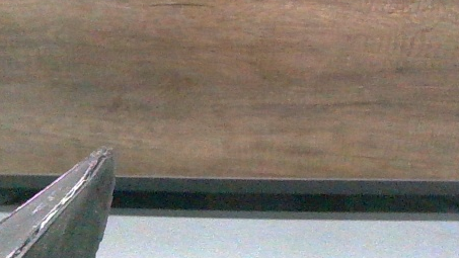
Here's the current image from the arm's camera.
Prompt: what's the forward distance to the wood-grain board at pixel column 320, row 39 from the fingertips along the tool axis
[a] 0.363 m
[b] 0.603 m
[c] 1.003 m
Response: [a]

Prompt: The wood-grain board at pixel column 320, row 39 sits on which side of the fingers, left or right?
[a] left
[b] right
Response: [b]

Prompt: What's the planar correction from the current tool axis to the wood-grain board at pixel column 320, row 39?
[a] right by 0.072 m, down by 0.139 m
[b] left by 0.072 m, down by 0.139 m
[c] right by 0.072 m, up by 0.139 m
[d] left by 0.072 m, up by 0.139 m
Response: [a]

